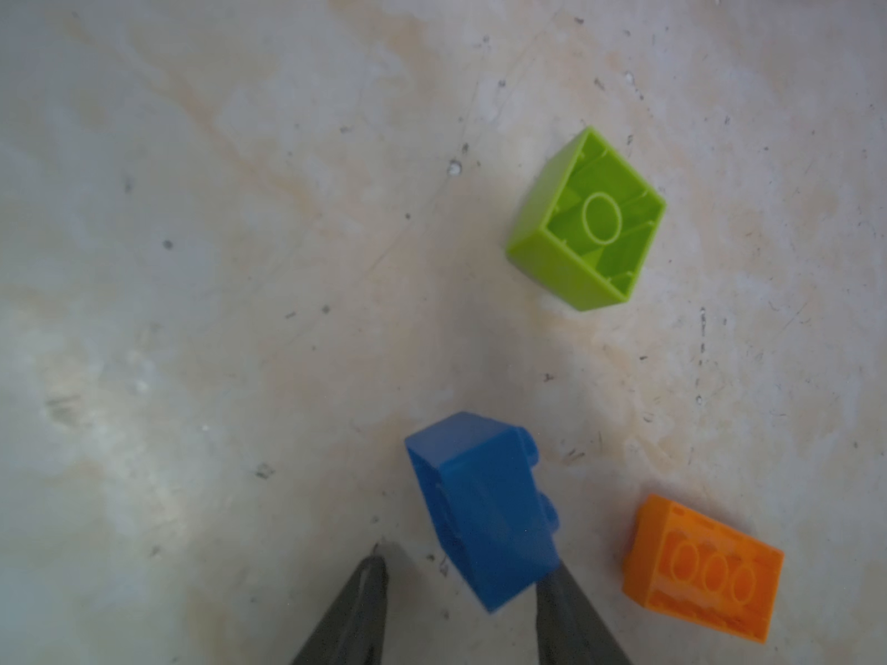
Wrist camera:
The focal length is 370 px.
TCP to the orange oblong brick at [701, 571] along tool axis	1.7 cm
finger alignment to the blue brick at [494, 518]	0.6 cm right, then 2.6 cm up
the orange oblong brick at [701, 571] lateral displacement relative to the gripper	7.7 cm right
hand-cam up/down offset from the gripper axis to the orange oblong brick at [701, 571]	2.6 cm down
